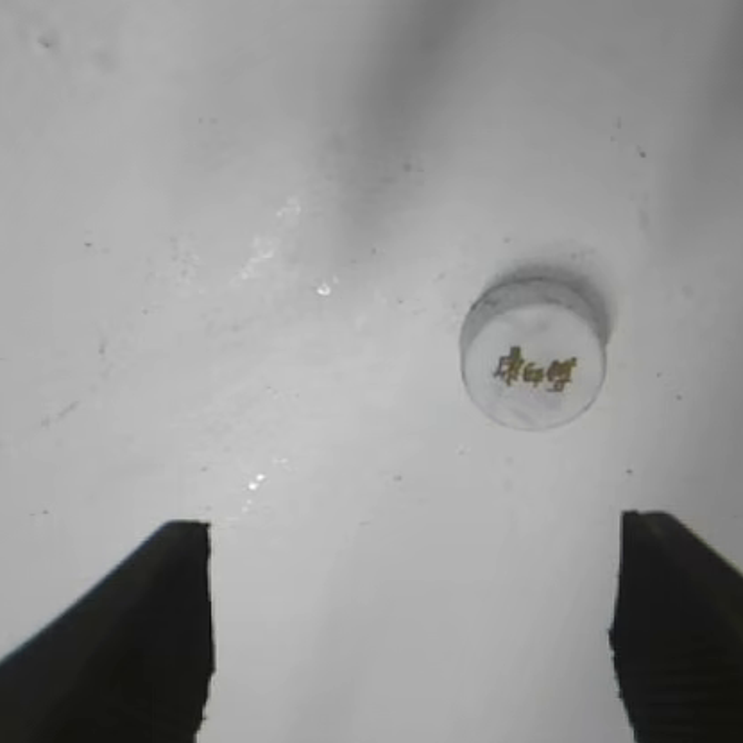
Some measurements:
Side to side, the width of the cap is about 0.028 m.
